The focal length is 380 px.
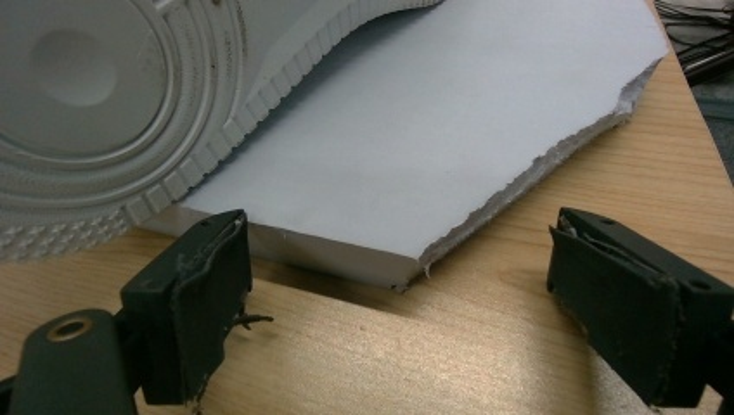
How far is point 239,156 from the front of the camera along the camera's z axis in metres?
0.117

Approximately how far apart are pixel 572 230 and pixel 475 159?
3.6 cm

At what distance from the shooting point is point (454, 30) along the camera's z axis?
0.157 m

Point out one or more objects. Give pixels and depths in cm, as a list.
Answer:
- wooden worktop [521, 260]: 10.9 cm
- sneaker sole [106, 104]: 7.7 cm

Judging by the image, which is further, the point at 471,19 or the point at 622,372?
the point at 471,19

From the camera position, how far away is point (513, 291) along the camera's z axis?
0.337 feet

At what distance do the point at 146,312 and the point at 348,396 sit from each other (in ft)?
0.166

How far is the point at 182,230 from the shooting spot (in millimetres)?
118

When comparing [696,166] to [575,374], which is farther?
[696,166]

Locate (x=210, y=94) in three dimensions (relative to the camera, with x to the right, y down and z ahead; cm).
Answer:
(-4.0, -2.9, 9.6)

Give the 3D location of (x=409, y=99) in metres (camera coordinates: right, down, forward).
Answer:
(0.015, -0.037, 0.130)

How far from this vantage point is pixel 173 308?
0.061 m

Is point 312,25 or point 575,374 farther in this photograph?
point 312,25

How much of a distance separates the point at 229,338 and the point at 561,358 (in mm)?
84

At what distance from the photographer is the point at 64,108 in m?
0.071

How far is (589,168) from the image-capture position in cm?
12.9

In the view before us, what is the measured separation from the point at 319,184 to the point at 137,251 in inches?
2.57

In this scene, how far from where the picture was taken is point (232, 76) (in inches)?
3.92
